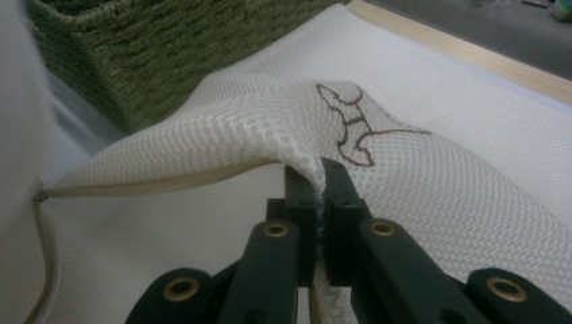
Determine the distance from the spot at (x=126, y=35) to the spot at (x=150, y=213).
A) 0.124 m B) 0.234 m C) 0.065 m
A

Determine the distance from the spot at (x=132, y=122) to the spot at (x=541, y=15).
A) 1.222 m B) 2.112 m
B

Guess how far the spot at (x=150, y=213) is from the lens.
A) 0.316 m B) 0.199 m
B

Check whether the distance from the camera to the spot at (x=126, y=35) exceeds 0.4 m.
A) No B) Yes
A

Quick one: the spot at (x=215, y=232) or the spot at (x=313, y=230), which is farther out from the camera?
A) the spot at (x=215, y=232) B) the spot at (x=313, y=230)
A

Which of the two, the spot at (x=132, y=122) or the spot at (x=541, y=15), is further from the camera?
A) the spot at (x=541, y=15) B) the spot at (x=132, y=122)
A

